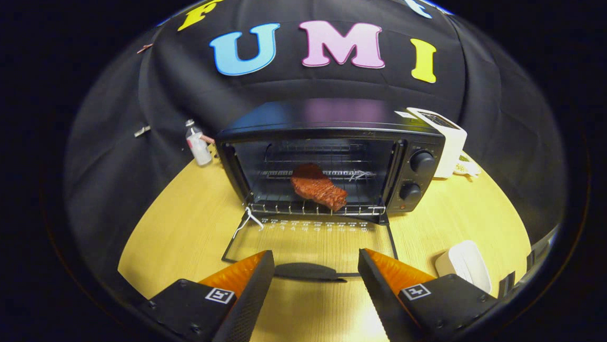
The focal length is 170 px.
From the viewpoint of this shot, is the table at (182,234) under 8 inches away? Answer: no
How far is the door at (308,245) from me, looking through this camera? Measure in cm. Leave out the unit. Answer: 25.5
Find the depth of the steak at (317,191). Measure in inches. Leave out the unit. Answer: 9.6
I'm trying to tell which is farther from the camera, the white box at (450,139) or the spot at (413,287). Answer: white box at (450,139)
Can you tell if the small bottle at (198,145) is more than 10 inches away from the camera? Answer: yes
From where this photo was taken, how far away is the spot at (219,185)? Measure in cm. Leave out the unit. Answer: 42.2
